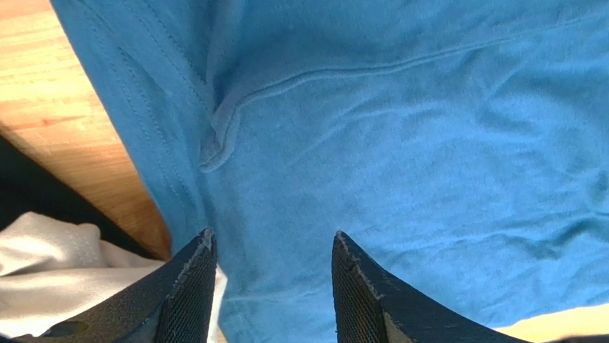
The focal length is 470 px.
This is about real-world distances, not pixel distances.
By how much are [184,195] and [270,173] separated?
0.048 meters

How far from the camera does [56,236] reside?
19.1 centimetres

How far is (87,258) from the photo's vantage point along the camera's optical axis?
0.643 feet

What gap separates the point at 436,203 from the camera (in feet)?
0.897

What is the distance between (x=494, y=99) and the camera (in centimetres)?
23.5

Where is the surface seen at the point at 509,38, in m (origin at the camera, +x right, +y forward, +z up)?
(0.092, 0.216, 0.060)

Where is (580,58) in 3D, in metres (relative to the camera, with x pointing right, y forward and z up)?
(0.129, 0.227, 0.053)

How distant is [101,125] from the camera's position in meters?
0.215

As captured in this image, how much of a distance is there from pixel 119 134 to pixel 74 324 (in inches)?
6.30

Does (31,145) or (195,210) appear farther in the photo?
(195,210)

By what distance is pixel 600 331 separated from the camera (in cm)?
38.4

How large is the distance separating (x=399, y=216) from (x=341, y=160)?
57 mm

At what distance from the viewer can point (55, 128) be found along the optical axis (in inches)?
8.35

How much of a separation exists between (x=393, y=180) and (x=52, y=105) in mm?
176

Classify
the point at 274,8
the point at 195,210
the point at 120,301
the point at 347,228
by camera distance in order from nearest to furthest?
1. the point at 120,301
2. the point at 274,8
3. the point at 195,210
4. the point at 347,228

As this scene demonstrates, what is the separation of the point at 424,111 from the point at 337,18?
6.7cm

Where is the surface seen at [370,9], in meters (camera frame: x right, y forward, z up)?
(0.027, 0.199, 0.068)

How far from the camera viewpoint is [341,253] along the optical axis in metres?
0.125

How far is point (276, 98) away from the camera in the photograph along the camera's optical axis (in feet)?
0.719

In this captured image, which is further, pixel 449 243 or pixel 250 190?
pixel 449 243

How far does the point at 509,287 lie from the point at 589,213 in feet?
0.244

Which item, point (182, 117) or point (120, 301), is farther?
point (182, 117)

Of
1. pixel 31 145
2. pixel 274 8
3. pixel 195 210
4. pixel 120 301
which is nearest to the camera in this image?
pixel 120 301
